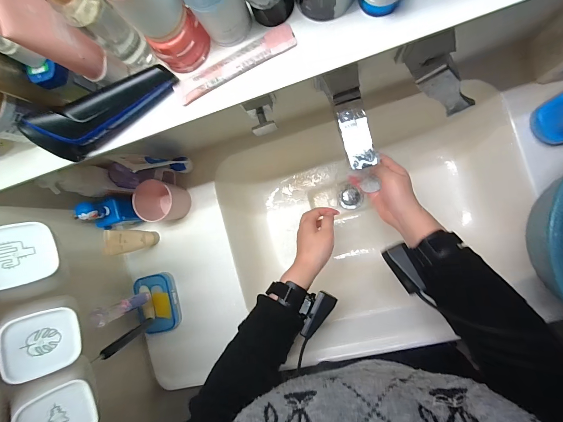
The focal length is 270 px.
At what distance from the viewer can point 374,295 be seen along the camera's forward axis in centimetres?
54.2

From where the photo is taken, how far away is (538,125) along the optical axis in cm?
42.9

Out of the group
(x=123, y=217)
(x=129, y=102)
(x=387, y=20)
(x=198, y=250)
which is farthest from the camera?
(x=198, y=250)

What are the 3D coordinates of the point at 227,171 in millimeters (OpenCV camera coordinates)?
(-116, -86, 592)

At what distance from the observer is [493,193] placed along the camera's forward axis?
53.5 centimetres

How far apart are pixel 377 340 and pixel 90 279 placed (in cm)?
52.8

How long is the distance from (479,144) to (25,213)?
0.820m

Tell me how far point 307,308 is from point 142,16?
0.376 metres

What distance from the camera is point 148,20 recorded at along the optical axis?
225 mm

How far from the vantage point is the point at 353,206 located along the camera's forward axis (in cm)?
67.8

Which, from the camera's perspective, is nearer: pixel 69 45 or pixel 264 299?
pixel 69 45

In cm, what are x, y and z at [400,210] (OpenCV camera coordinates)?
(17.5, 0.0, 40.1)

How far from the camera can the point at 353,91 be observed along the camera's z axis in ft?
1.200

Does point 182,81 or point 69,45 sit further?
point 182,81

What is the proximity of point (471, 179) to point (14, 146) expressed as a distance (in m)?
0.760

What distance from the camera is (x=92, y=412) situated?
26.6 cm

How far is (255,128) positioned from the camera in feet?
1.325

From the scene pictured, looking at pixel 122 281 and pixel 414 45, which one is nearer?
pixel 414 45

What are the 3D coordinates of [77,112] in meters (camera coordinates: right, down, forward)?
(-0.200, -0.097, 0.268)

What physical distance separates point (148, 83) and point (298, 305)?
330 millimetres

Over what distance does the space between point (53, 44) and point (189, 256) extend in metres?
0.415

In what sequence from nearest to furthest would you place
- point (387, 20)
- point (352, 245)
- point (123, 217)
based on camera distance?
1. point (387, 20)
2. point (123, 217)
3. point (352, 245)

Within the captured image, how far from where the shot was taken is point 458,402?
0.234m
